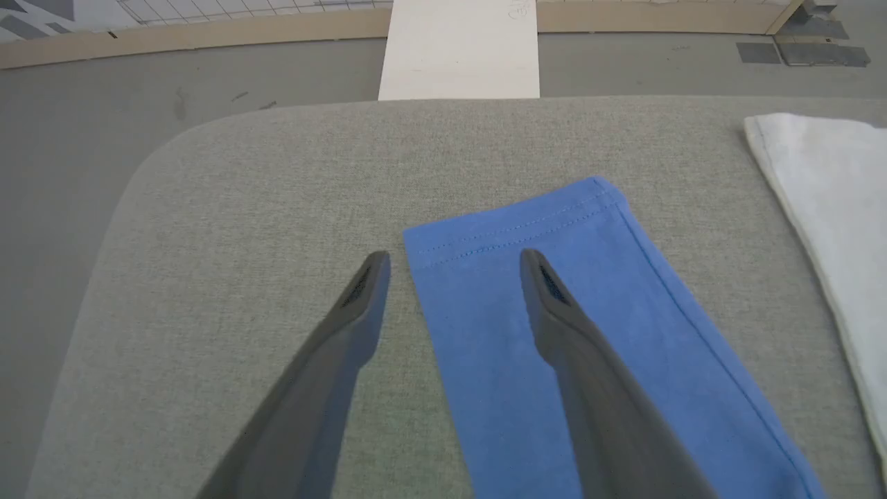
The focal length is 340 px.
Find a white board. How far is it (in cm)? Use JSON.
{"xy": [463, 46], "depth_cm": 48.7}
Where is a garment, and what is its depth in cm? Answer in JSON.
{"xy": [577, 224], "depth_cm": 15.7}
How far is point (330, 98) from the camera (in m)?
0.676
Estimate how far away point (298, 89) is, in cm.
69.2
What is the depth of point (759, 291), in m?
0.137
